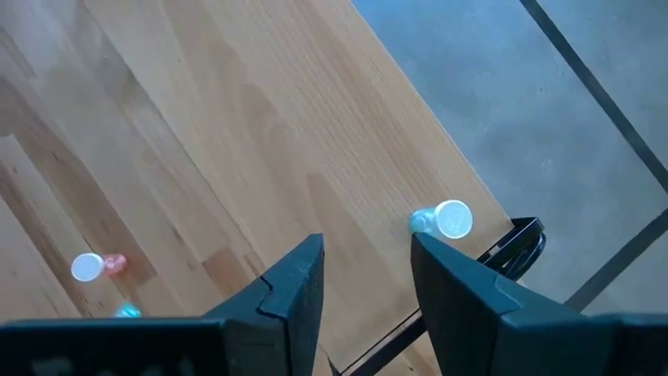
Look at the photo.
depth at the white cap at (87, 269) - 0.32 m
the white cap at (87, 269) real width - 0.03 m
